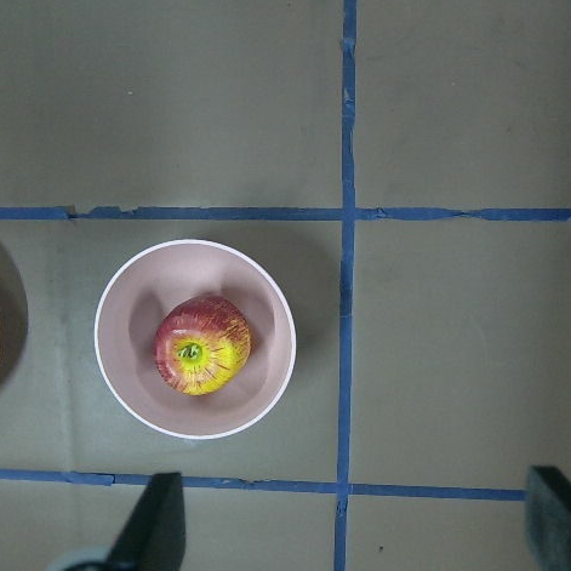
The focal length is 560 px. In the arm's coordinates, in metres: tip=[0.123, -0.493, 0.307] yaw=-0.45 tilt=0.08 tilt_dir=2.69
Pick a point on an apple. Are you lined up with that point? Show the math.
Apple: pixel (203, 337)
Going straight down, the gripper lands at: (356, 315)
Gap right in the picture ≈ -0.109 m
Gap up in the picture ≈ -0.004 m
Picture right, in the arm's axes = (cos(yaw), sin(yaw)) = (cos(-0.45), sin(-0.45)) = (0.900, -0.435)
Picture up, in the arm's axes = (-sin(yaw), cos(yaw)) = (0.435, 0.900)
Move = gap right * picture right + gap up * picture up = -0.109 * (0.900, -0.435) + (-0.004) * (0.435, 0.900) = (-0.100, 0.044) m
Target = tip + move = (0.123, -0.493) + (-0.100, 0.044) = (0.023, -0.449) m
Length of the move = sqrt((-0.100)^2 + 0.044^2) = 0.109 m
Lined up (within 0.02 m)? 0.109 >= 0.02, so no
